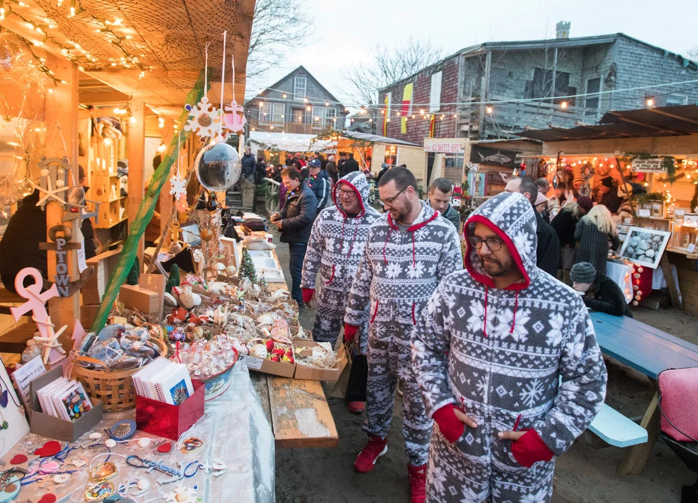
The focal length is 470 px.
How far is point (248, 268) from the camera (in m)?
4.980
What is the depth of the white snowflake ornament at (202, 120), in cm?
287.5
